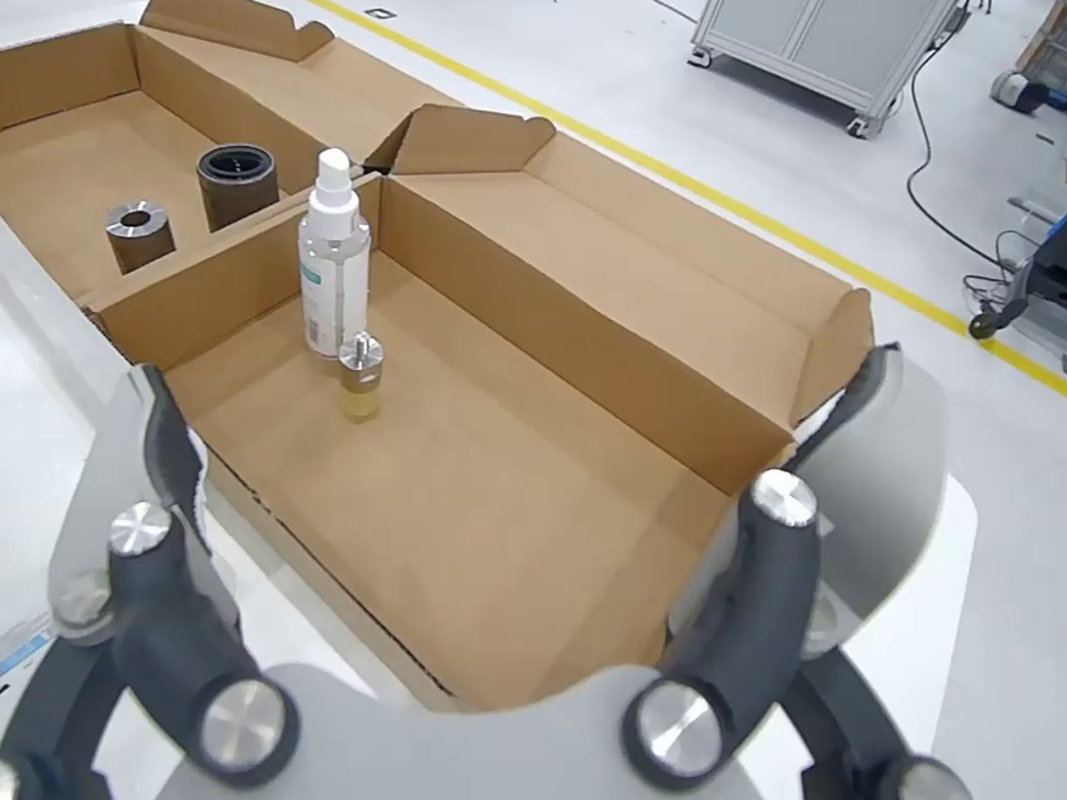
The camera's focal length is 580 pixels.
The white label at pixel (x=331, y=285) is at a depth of 0.34 m.
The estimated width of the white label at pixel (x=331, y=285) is 0.04 m.
